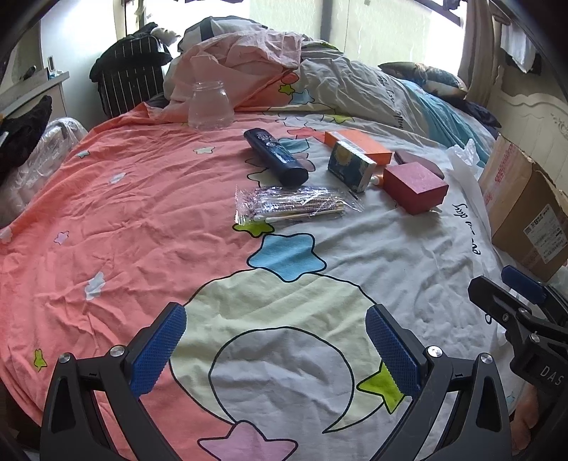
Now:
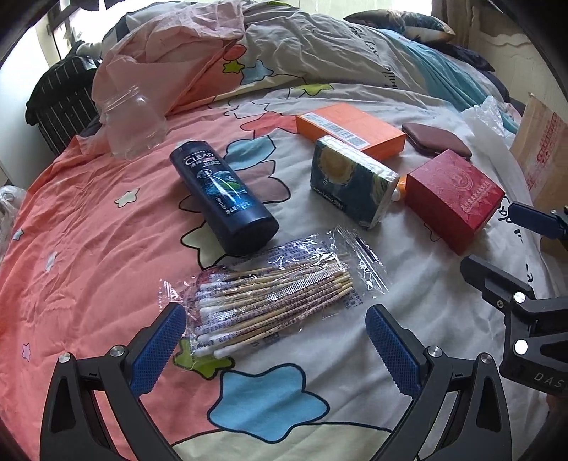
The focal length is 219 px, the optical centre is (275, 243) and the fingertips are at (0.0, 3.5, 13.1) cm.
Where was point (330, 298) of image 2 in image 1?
[331, 210]
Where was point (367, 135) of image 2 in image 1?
[366, 149]
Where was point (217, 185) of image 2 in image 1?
[277, 150]
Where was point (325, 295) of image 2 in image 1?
[328, 208]
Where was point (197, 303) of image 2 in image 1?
[258, 199]
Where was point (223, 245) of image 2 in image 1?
[277, 177]
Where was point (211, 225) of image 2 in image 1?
[271, 168]
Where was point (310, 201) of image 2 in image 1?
[326, 175]
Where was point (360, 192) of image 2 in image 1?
[354, 168]
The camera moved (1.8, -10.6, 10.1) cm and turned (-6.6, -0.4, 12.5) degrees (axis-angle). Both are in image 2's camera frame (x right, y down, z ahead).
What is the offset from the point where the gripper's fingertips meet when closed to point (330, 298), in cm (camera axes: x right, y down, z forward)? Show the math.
Same point in image 1: (331, 210)
Lens distortion: small
Corrected for the turn = (331, 210) rotated by (6.6, 0.4, -12.5) degrees = (323, 172)
Parallax in y = 172 − 298 = -126 px
Pixels from centre = 172 − 243 = -71 px
Depth = (focal length × move down − pixels from centre × move ahead) / parallax = (219 × (-10.6) − (-71) × 10.1) / (-126) = (-2321.4 − (-717.1)) / (-126) = -1604.3 / (-126) = 12.7 cm
Right of the camera ≈ 3.3 cm
Down from the camera ≈ 3.4 cm
Offset = (right, down, depth) − fingertips = (3.3, 3.4, 12.7) − (0.0, 3.5, 13.1) = (3.3, -0.1, -0.4) cm
Would closing now pinch that exact spot? maybe
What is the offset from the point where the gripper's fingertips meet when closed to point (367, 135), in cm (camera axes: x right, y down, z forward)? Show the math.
Same point in image 1: (366, 149)
Lens distortion: too large to triangulate
Depth ≈ 17.5 cm
Right of the camera ≈ 8.6 cm
Down from the camera ≈ -10.1 cm
Offset = (right, down, depth) − fingertips = (8.6, -10.1, 17.5) − (0.0, 3.5, 13.1) = (8.6, -13.6, 4.4) cm
Would closing now pinch that exact spot? no
